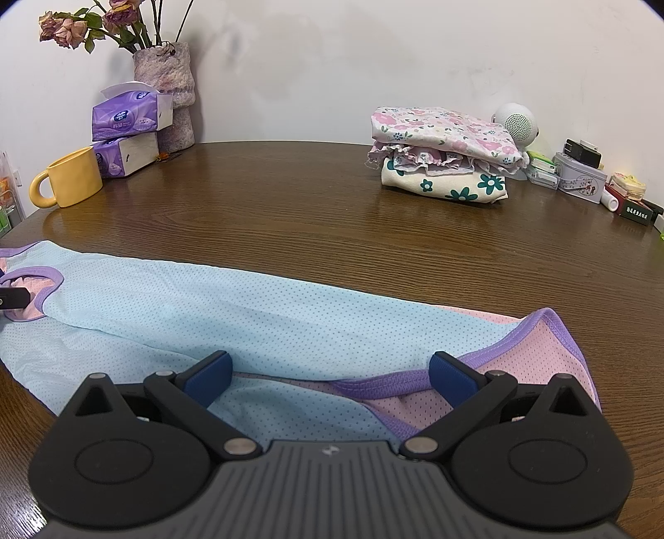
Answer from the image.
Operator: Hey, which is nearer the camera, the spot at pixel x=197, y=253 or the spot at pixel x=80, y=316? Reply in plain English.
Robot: The spot at pixel x=80, y=316 is nearer the lens.
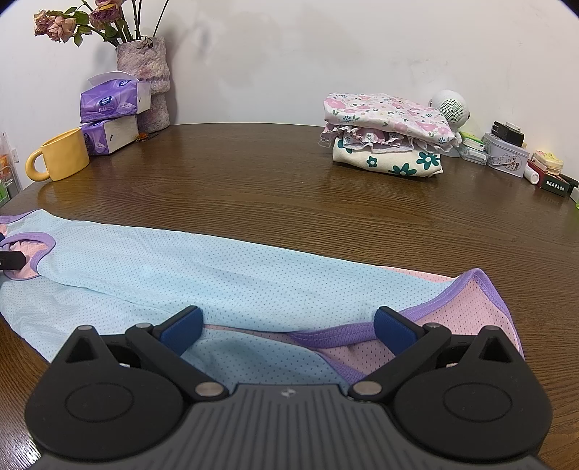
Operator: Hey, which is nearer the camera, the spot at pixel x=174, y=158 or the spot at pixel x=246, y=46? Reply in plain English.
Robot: The spot at pixel x=174, y=158 is nearer the lens.
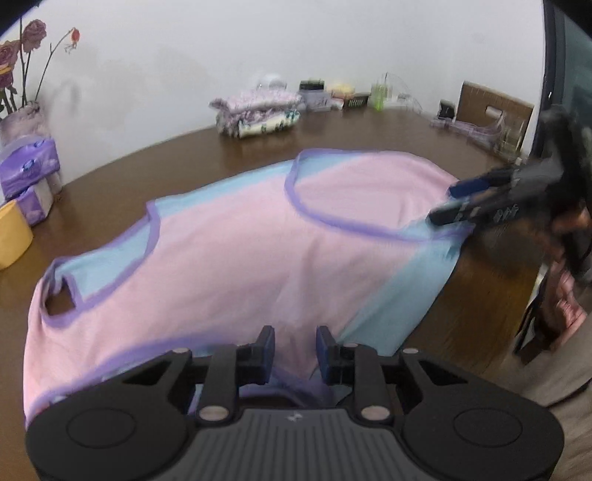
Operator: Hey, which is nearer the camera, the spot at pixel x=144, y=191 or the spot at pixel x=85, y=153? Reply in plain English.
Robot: The spot at pixel x=144, y=191 is nearer the lens.
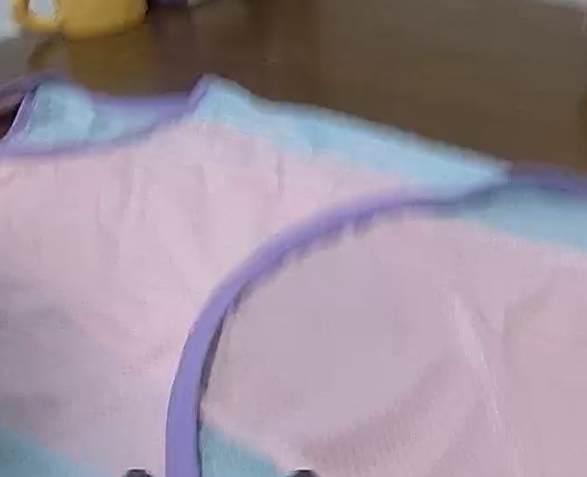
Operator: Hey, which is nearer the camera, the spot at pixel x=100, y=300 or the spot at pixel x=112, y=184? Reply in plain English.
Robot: The spot at pixel x=100, y=300 is nearer the lens.
